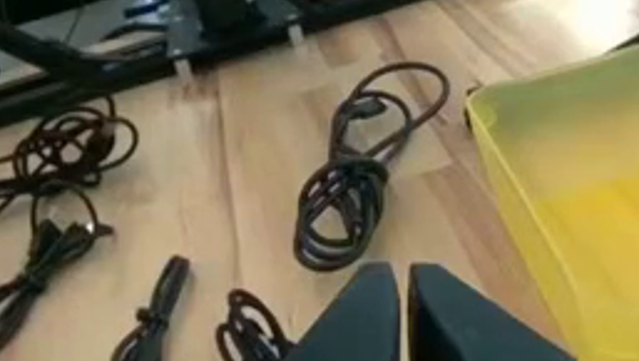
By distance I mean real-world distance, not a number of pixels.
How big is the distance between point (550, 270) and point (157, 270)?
0.787 feet

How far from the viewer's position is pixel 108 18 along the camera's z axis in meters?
1.075

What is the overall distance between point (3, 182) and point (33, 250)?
9.9 cm

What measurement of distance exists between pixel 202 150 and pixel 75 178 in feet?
0.303

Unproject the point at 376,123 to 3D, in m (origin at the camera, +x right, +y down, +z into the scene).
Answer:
(0.039, -0.040, 0.557)

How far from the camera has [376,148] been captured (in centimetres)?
51.3

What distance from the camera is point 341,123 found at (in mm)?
553

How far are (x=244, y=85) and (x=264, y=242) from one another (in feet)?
0.807

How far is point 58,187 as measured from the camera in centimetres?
58.8

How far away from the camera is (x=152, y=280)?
1.503ft

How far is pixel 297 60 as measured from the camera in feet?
2.288

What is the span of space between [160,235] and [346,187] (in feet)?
0.412

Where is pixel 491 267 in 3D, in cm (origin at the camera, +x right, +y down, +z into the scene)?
(8.3, 4.1, 39.1)

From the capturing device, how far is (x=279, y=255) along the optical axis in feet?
1.467

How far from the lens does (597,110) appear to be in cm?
41.1

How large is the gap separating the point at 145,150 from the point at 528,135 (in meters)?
0.312

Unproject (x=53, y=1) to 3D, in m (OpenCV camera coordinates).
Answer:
(-0.347, -0.235, 1.054)

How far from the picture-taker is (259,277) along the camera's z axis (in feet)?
1.421
